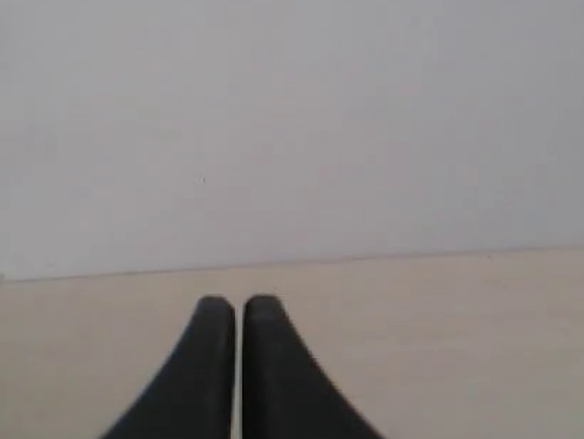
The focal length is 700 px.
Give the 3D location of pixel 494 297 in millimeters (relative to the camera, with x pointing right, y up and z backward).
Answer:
(179, -68, -644)

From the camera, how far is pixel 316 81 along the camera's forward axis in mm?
591

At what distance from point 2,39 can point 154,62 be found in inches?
4.78

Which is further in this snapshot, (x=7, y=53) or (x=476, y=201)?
(x=476, y=201)

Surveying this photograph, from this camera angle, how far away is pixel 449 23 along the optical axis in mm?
574

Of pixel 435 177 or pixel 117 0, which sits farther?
pixel 435 177

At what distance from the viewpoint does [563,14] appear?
22.77 inches

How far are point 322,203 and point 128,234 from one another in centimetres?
18.4

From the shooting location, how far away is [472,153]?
642 mm

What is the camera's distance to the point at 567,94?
2.028 feet

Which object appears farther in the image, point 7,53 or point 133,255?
point 133,255

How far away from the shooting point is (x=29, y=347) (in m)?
0.60

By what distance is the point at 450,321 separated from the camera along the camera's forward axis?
0.62 meters

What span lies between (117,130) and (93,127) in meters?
0.02

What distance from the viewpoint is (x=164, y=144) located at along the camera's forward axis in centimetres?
61.4

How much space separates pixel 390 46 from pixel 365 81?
0.04 metres

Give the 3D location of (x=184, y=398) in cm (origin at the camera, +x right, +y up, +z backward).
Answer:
(-1.3, -2.1, -8.5)

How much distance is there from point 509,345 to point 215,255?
270mm

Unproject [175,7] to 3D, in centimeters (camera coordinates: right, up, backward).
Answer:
(-9.2, 16.9, -54.5)

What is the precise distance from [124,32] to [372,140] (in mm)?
234

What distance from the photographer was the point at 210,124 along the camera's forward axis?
0.60 meters
